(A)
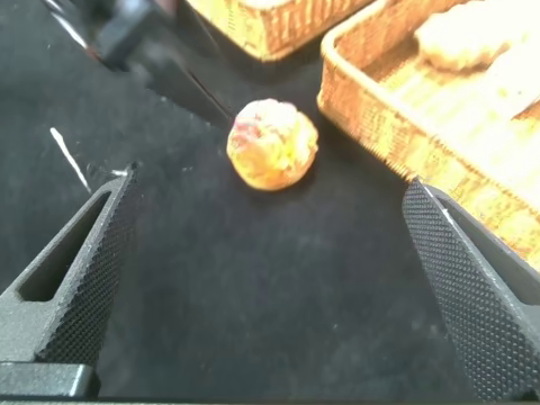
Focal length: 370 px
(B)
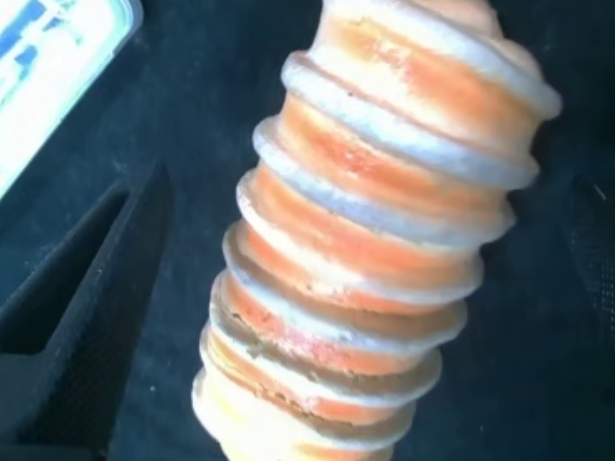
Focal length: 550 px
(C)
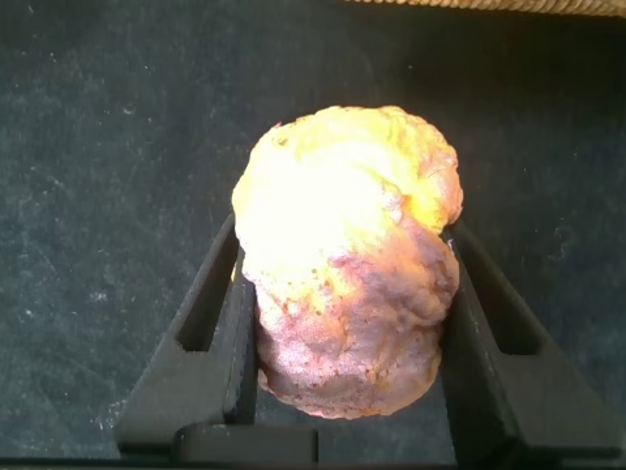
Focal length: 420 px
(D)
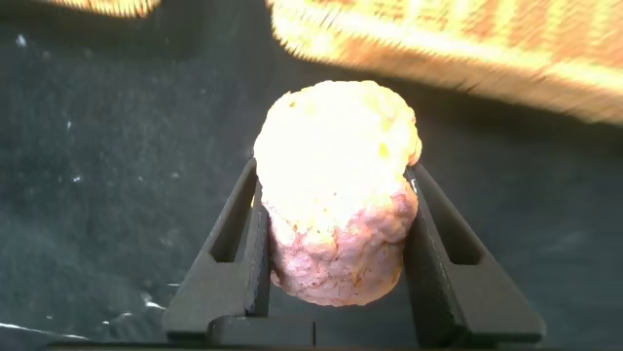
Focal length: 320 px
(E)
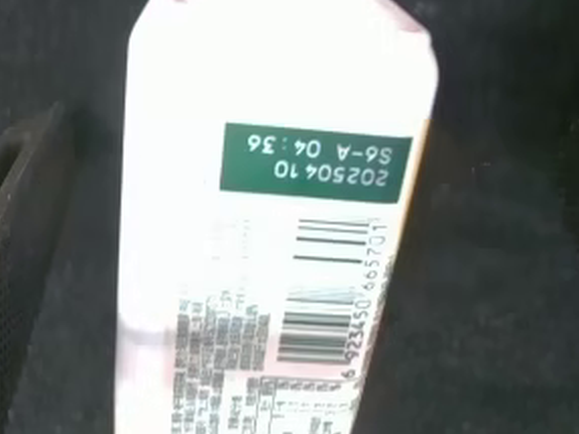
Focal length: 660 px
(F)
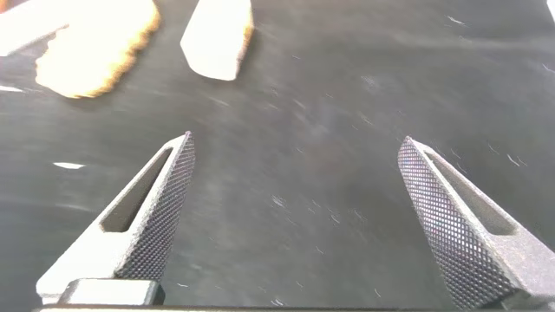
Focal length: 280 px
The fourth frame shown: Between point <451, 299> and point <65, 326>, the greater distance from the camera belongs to point <65, 326>.
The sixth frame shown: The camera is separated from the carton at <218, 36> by 27 cm.
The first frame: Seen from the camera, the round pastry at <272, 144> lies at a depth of 30 cm.
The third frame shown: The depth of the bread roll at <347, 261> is 8 cm.
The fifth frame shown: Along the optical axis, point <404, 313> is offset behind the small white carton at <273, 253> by 5 cm.
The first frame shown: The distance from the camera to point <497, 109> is 36 cm.
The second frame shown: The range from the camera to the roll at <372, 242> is 11 cm.
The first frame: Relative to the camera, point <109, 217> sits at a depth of 10 cm.
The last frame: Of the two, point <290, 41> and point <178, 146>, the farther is point <290, 41>.
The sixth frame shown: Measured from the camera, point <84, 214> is 26 cm away.
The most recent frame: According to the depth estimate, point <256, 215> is 25 cm from the camera.
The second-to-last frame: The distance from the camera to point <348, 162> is 8 cm.
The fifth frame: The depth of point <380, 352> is 15 cm.
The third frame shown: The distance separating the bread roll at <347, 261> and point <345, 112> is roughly 3 cm.
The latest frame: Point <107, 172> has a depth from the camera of 27 cm.
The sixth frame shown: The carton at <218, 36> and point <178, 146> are 20 cm apart.
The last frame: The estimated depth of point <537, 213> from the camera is 23 cm.
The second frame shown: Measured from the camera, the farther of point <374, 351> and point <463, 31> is point <374, 351>.
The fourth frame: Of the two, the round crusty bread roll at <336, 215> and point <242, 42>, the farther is point <242, 42>.
